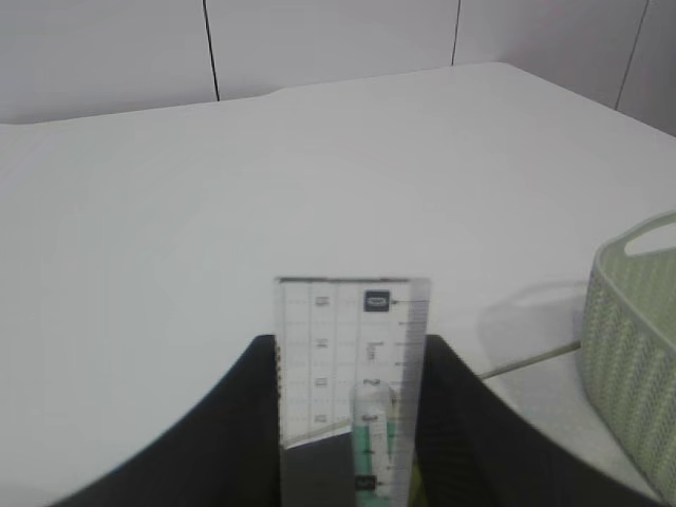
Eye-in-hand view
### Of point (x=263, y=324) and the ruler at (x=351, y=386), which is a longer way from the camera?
Point (x=263, y=324).

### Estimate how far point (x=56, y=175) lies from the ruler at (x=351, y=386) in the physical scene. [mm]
Approx. 549mm.

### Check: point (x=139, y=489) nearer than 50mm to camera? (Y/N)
N.

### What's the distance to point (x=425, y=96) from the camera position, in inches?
Approx. 30.4in.

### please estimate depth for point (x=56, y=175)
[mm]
Approx. 571mm.

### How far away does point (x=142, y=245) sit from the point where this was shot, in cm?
Approx. 45.9cm.

